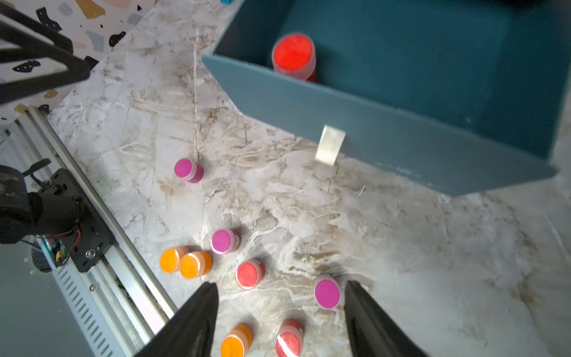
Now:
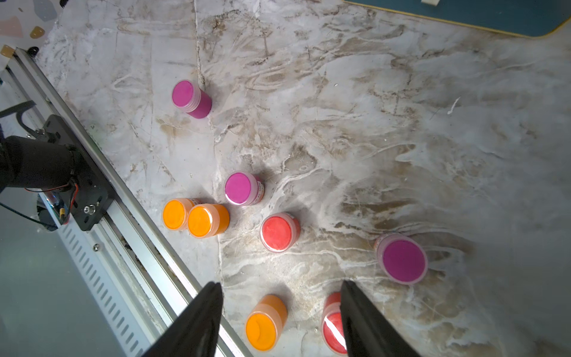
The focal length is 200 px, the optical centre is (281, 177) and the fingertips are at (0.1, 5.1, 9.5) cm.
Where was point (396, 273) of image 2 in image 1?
[324, 304]
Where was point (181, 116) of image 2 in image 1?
[178, 180]
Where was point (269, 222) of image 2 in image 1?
[242, 267]
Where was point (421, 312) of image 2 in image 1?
[343, 330]
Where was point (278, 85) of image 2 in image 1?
[253, 165]
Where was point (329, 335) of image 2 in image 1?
[280, 352]
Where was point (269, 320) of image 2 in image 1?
[239, 342]
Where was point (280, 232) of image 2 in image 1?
[250, 274]
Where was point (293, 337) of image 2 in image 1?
out of view
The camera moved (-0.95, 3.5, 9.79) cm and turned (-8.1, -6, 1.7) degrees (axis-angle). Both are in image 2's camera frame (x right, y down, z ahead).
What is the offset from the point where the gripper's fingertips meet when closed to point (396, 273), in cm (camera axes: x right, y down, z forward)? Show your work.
In image 1: (324, 304)
Lens distortion: small
With the camera's turn undone = (324, 304) rotated by (8.1, 6, -1.7) degrees = (346, 269)
Shift in x = 346 − 396 = -50 px
Pixels from centre = 346 − 281 = 65 px
Depth = (focal length × move right − pixels from centre × move ahead) ÷ shift = (200 × (-0.95) − 65 × 9.79) ÷ (-50) = (-190 − 636.35) ÷ (-50) = -826.35 ÷ (-50) = 16.5 cm
Right of the camera ≈ 9.5 cm
Down from the camera ≈ 7.4 cm
Offset = (right, down, depth) − fingertips = (9.5, 7.4, 16.5) − (0.1, 5.1, 9.5) = (9.4, 2.3, 7.0) cm
Between the fingers? no
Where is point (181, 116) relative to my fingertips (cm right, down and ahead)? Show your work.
In image 1: (178, 180)
Lens distortion: small, but non-square pixels can throw off triangulation
Estimated depth ≈ 27.2 cm
Right of the camera ≈ -13.6 cm
Down from the camera ≈ -7.7 cm
Offset = (right, down, depth) − fingertips = (-13.6, -7.7, 27.2) − (0.1, 5.1, 9.5) = (-13.7, -12.8, 17.7) cm
Between the fingers? no
